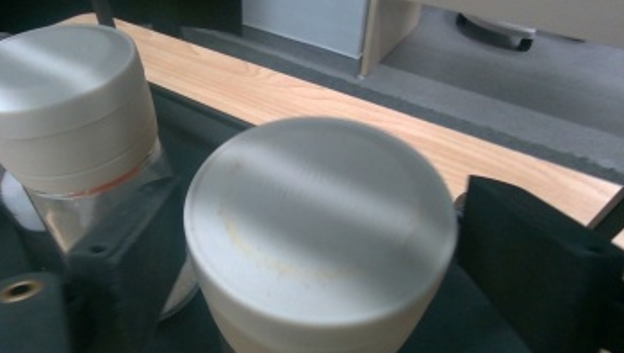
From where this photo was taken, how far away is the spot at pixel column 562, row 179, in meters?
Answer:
About 0.345 m
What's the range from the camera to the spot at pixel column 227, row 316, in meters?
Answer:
About 0.072 m
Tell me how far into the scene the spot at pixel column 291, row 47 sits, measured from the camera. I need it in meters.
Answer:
About 1.819 m
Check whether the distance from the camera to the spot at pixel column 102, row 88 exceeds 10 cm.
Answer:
Yes
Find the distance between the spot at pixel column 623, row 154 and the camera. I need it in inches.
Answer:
About 54.7 in
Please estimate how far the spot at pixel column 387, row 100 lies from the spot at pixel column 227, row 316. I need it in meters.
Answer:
About 1.583 m
